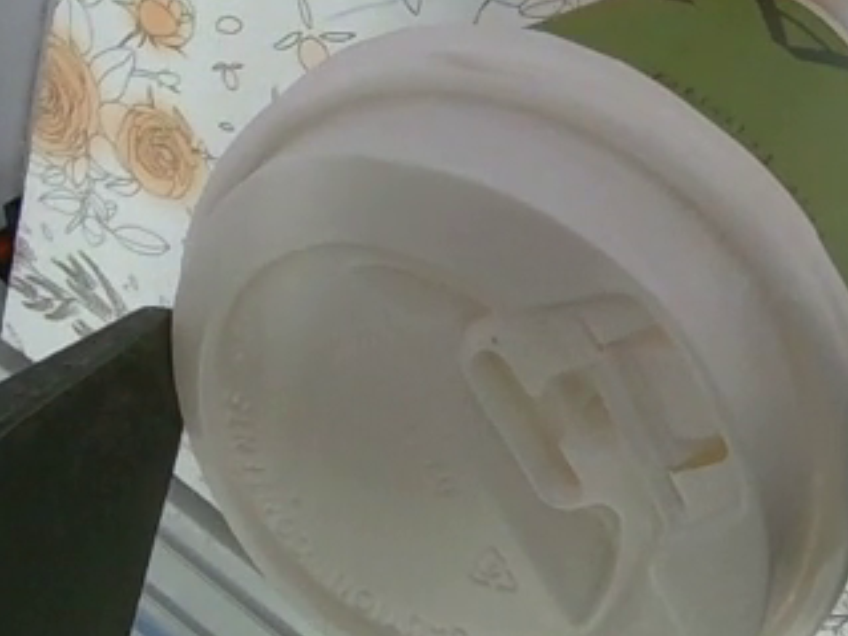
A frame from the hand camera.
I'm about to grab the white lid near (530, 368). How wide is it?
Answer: 8.6 centimetres
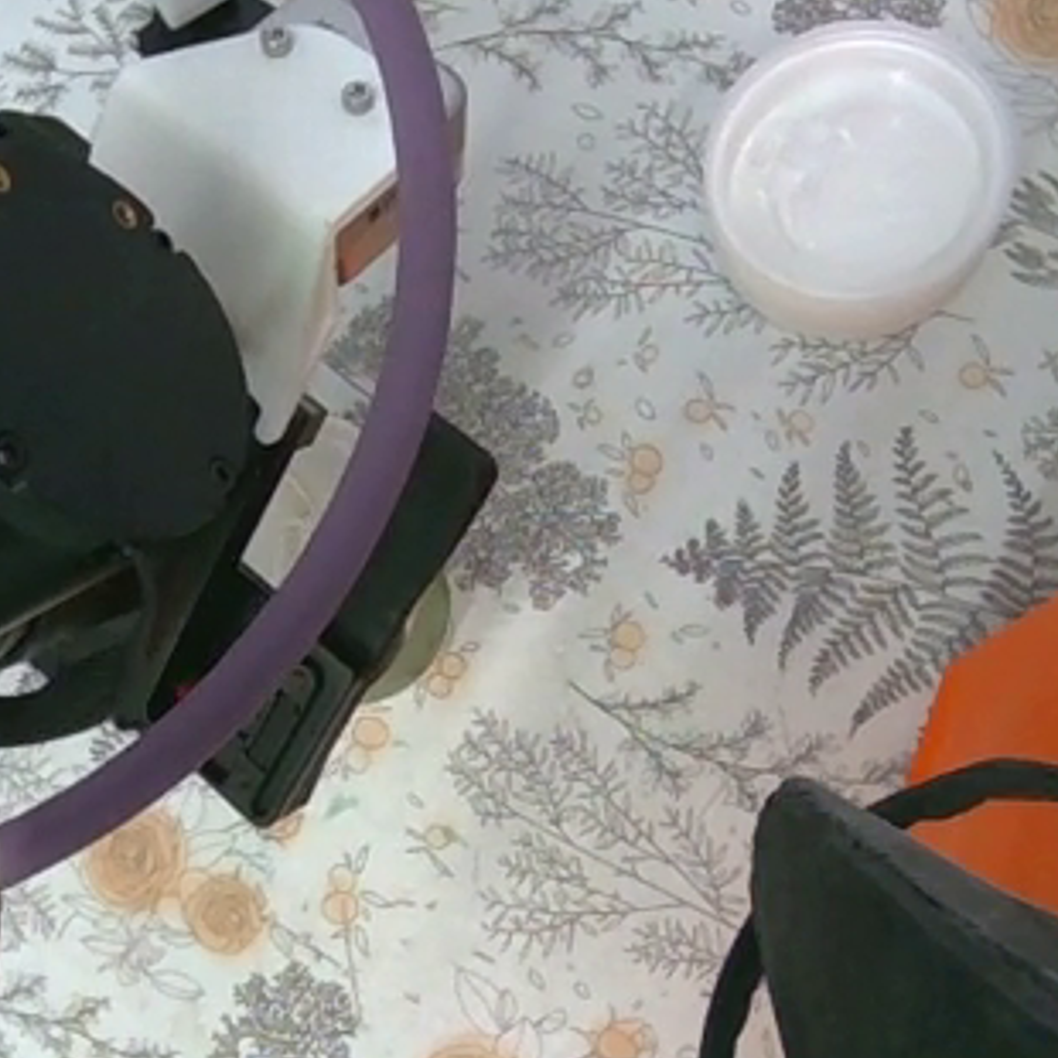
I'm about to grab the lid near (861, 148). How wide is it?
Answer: 9.0 centimetres
